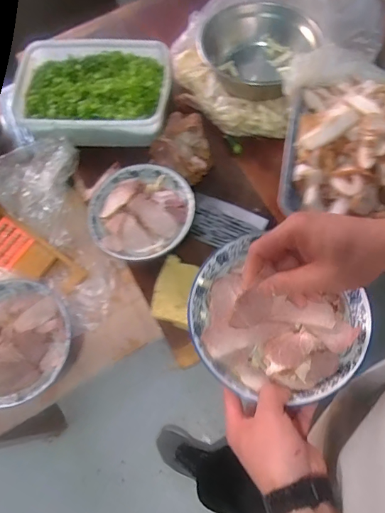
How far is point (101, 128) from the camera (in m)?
0.756
